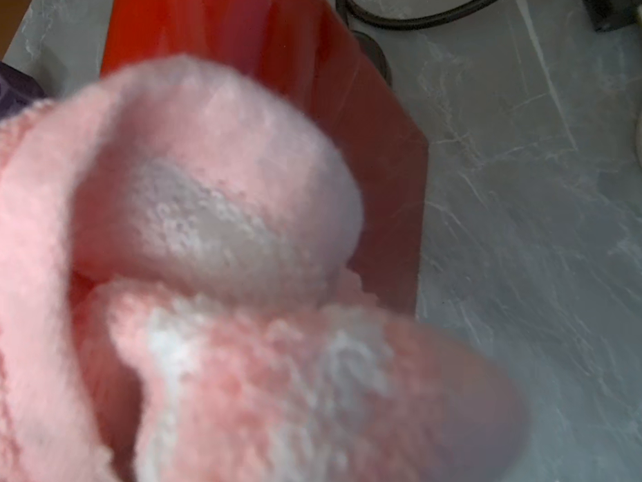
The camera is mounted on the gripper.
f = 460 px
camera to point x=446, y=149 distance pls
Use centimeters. 29.8
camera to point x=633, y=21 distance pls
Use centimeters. 27.3
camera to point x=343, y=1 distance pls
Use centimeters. 32.2
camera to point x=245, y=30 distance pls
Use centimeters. 13.2
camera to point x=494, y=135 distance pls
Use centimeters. 29.2
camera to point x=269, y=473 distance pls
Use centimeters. 5.5
